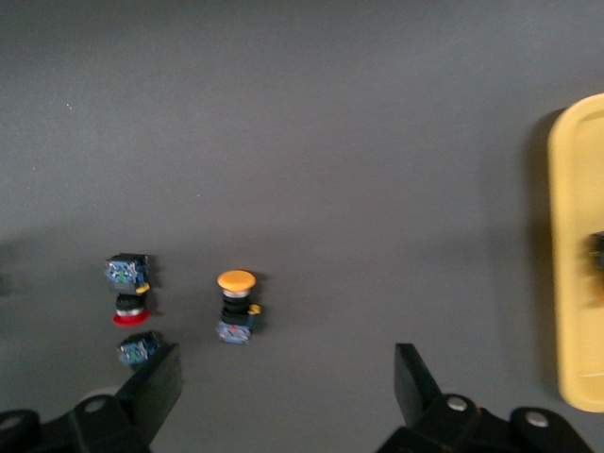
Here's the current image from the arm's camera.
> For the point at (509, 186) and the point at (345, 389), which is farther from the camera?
The point at (345, 389)
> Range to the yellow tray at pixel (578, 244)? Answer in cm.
36.9cm
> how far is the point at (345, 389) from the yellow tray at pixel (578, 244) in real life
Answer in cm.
30.0cm
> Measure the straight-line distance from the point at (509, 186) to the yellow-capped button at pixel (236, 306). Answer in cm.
30.7cm
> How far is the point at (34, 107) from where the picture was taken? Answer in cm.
38.1cm
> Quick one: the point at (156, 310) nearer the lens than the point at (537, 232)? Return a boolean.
False
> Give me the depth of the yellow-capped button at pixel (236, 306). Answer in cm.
39.4cm
